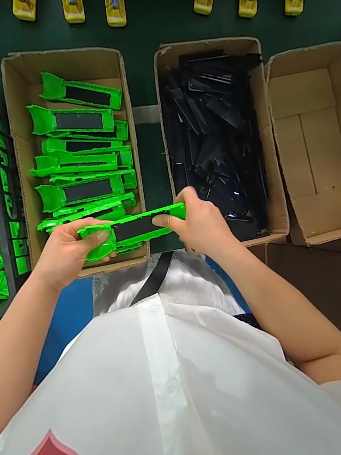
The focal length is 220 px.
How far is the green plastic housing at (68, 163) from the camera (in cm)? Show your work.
Edges: (30, 170), (117, 166)
Physical size ≈ 17.8 cm
Apparent size = √((117 − 30)² + (170 − 166)²) = 87 px
Depth = focal length × physical size / apparent size = 220 × 17.8 / 87 = 45.0 cm
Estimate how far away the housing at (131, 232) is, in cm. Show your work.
Edges: (80, 236), (185, 209)
Physical size ≈ 16.5 cm
Apparent size = √((185 − 80)² + (236 − 209)²) = 108 px
Depth = focal length × physical size / apparent size = 220 × 16.5 / 108 = 33.6 cm
